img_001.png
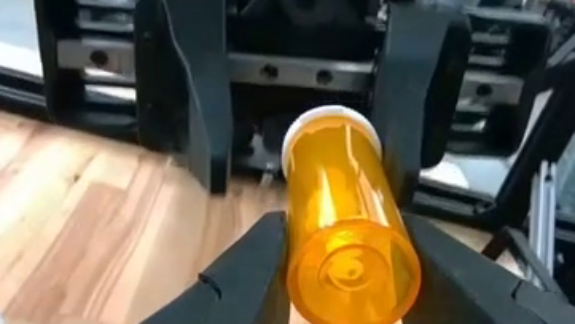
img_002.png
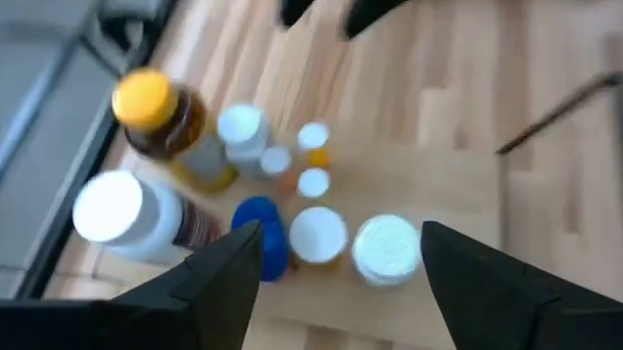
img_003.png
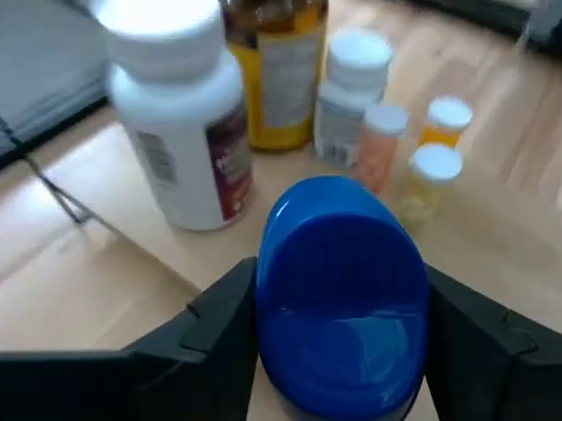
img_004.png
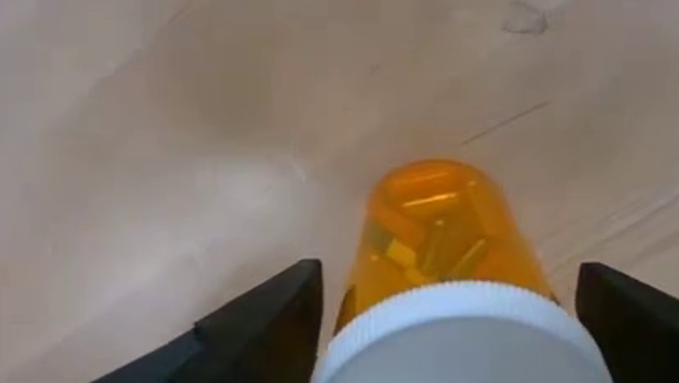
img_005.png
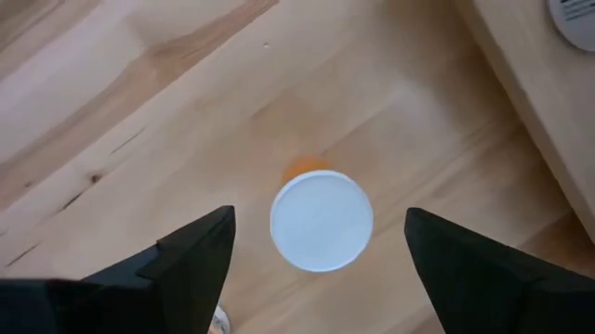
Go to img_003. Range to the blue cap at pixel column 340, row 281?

About 9 cm.

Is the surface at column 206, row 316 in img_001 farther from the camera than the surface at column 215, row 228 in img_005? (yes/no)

No.

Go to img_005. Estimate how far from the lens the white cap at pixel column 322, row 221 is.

About 13 cm.

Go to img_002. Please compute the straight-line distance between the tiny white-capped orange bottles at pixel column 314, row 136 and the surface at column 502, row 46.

About 30 cm.

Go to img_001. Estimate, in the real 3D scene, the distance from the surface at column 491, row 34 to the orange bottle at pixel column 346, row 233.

About 14 cm.

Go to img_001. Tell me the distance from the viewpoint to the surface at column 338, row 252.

About 9 cm.

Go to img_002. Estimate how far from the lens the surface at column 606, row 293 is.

About 31 cm.

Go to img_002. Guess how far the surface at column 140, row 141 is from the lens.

About 26 cm.

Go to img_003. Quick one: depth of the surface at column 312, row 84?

About 25 cm.

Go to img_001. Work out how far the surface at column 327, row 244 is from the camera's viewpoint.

About 9 cm.

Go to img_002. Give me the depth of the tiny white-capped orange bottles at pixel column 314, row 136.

About 33 cm.

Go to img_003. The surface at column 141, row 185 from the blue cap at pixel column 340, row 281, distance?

About 23 cm.

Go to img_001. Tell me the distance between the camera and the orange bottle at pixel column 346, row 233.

About 9 cm.

